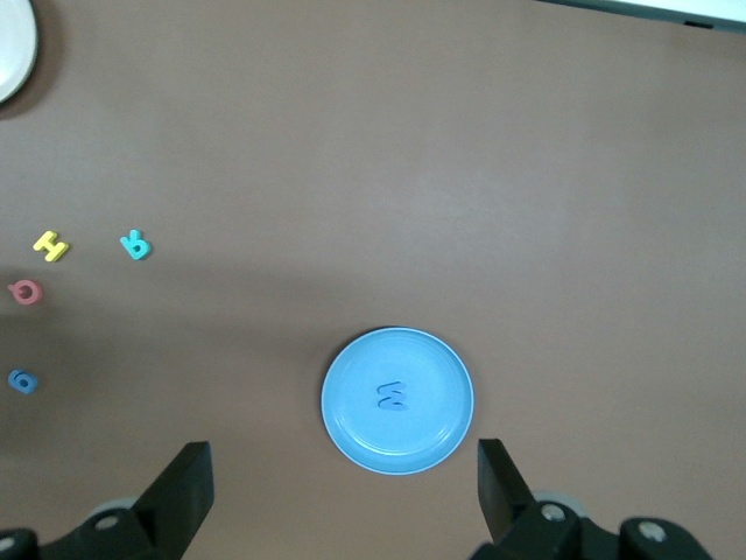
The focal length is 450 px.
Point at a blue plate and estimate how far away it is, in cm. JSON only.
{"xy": [398, 393], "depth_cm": 60.0}
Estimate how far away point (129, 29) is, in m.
0.565
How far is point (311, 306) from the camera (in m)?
0.596
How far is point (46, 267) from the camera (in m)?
0.590
